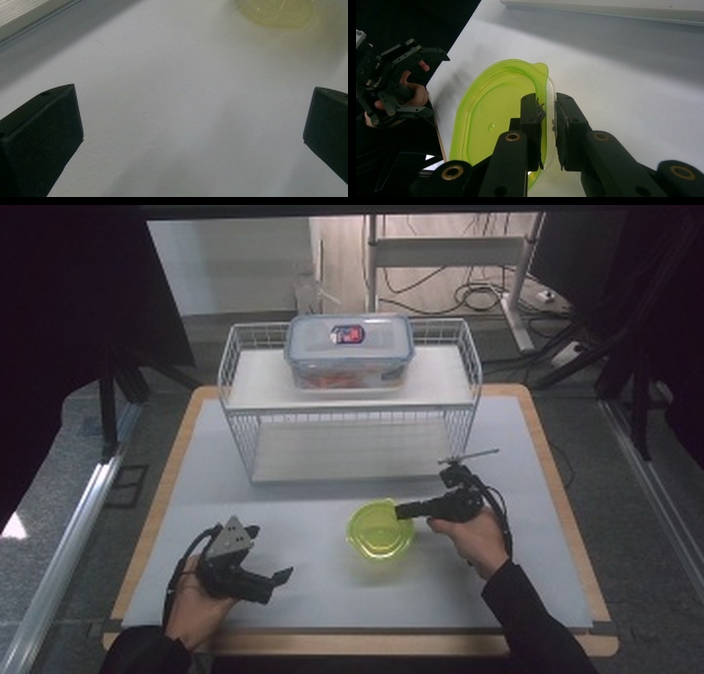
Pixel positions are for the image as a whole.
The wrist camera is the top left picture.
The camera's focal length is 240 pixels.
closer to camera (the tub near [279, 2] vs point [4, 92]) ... point [4, 92]
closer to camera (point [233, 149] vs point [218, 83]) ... point [233, 149]
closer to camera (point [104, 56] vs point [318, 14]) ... point [104, 56]
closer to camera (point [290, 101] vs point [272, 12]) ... point [290, 101]
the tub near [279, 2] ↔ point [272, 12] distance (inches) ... 0.7
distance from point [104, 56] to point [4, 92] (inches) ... 2.8
